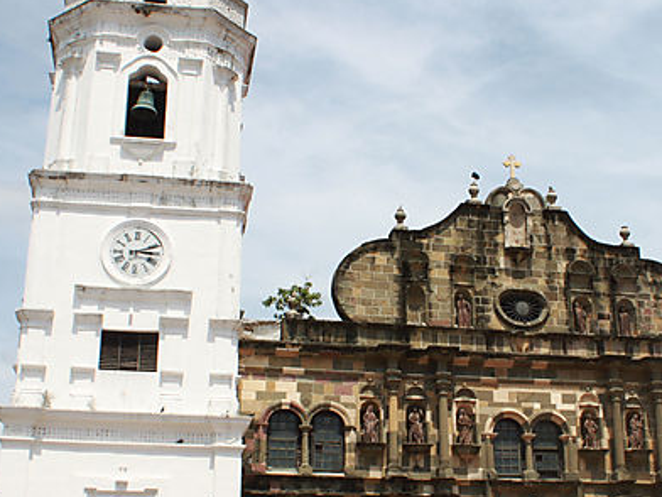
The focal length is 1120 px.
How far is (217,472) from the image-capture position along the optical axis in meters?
22.7

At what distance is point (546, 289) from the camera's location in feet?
87.4

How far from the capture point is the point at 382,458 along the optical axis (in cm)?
2419

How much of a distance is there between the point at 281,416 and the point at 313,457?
1.10 meters

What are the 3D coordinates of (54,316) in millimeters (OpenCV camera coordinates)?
(-5700, 1411, 23484)

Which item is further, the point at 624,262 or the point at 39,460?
the point at 624,262

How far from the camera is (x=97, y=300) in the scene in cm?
2386

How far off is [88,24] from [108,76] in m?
1.43

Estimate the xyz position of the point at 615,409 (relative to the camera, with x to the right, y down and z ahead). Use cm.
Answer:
(652, 370, 2549)

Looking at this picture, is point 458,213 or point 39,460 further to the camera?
point 458,213

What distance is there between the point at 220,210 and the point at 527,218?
7627 mm

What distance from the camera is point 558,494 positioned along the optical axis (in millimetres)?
24619

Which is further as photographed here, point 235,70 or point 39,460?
point 235,70

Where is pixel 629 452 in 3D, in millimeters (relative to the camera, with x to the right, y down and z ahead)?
(6744, 4607, 25167)

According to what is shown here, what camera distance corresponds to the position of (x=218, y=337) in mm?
23715

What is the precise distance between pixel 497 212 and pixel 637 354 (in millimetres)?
4706

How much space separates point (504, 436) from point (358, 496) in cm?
374

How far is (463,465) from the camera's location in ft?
80.5

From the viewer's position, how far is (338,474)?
2397 cm

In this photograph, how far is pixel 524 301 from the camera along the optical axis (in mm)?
26580

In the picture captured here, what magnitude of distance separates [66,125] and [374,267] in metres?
7.64
